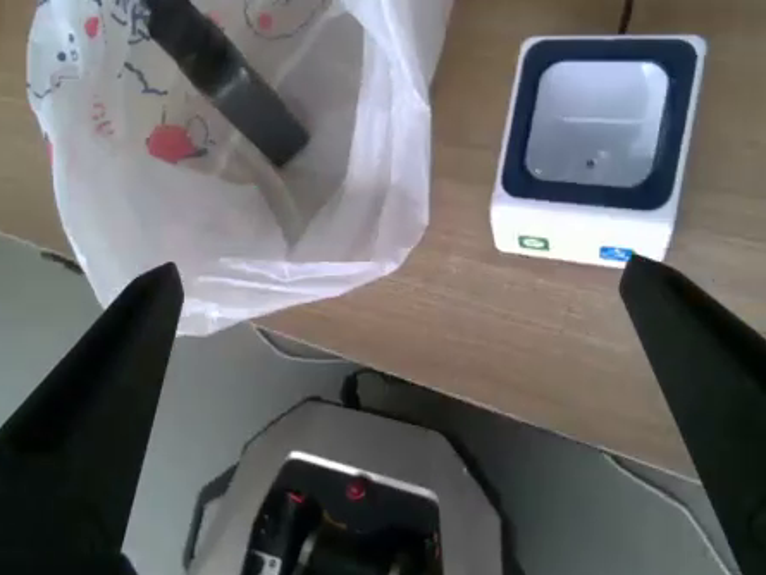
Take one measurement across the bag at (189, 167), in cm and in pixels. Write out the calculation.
Actual span ≈ 22.0 cm
Opposite edges: (52, 167), (429, 167)
Apparent span = 429 - 52 = 377 px
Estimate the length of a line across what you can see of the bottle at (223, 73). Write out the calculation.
Actual span ≈ 3.5 cm
Opposite edges: (201, 93), (243, 57)
Apparent span = √((243 - 201)² + (93 - 57)²) = 55 px
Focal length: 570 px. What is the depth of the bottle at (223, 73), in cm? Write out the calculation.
Distance from the camera = focal length × actual span / apparent span = 570 × 3.5 / 55 = 36.3 cm
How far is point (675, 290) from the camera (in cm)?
10.3
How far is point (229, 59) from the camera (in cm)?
34.8
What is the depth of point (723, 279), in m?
0.313
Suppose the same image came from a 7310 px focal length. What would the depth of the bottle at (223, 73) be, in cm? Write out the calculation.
Distance from the camera = focal length × actual span / apparent span = 7310 × 3.5 / 55 = 465.2 cm
